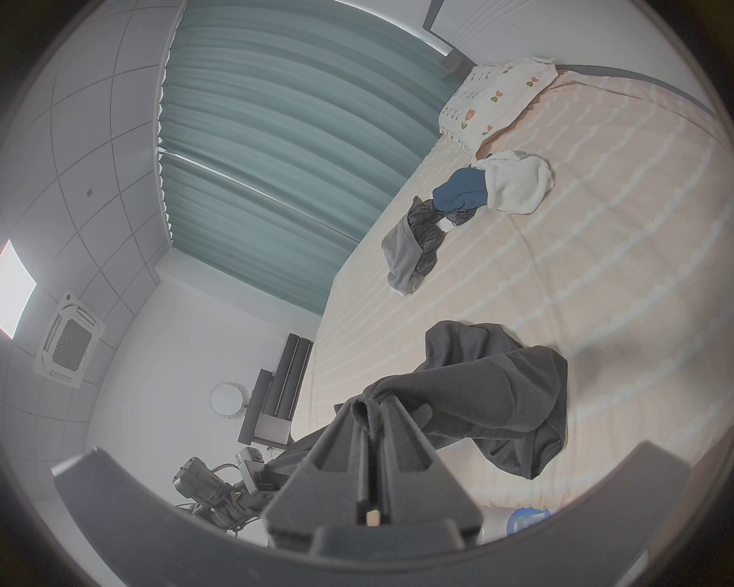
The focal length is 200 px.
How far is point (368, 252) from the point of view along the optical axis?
1234 mm

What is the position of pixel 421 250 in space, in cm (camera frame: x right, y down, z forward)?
(15.8, -12.6, 55.4)

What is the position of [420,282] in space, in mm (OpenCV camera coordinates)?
(156, -32, 564)

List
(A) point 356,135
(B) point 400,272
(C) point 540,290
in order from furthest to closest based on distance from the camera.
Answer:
(A) point 356,135 > (B) point 400,272 > (C) point 540,290

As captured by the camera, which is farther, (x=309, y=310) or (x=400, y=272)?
(x=309, y=310)

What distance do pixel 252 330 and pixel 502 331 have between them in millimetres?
3234

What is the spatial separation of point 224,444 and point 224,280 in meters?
2.357

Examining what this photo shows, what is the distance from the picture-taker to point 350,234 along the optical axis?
1.937 meters

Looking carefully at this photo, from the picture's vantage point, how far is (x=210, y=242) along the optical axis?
7.213 feet

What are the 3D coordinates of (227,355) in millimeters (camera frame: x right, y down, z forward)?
(-2027, 895, 2442)

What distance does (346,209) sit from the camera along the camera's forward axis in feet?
5.670

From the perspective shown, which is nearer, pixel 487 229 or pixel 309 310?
pixel 487 229

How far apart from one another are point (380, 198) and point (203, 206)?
201.4 centimetres

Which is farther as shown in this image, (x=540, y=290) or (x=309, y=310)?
(x=309, y=310)

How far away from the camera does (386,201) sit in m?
1.619

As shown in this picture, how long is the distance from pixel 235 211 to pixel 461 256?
7.572 feet

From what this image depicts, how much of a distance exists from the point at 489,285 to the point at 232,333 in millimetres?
3248

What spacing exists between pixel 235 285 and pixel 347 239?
6.522 ft

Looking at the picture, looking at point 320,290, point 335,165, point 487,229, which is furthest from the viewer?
point 320,290

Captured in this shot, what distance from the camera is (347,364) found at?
779mm

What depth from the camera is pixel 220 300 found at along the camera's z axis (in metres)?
2.481

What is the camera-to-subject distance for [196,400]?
77.38 inches

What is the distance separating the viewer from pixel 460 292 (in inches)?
15.90
